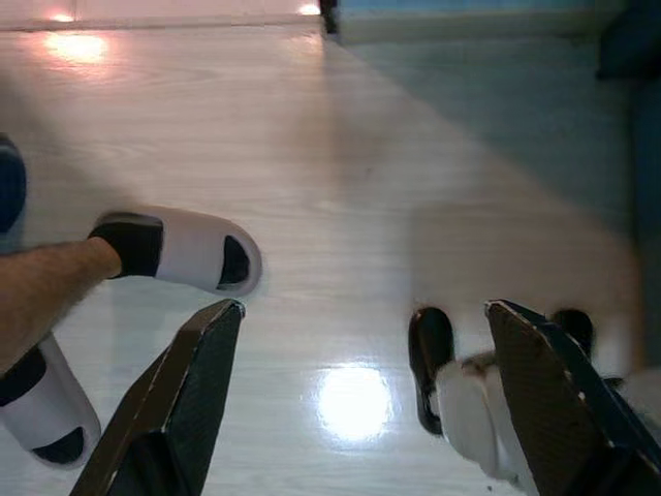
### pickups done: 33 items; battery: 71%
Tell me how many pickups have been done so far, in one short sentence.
So far, 33 items have been picked up.

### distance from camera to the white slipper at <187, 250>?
60.9 cm.

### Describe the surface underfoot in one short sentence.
It is a pale, shiny floor with a faint wood-like grain.

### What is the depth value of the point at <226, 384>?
9.9 cm.

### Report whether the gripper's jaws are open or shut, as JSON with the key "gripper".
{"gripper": "open"}

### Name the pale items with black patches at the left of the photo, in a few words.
a pair of slippers

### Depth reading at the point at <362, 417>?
63.9 cm.

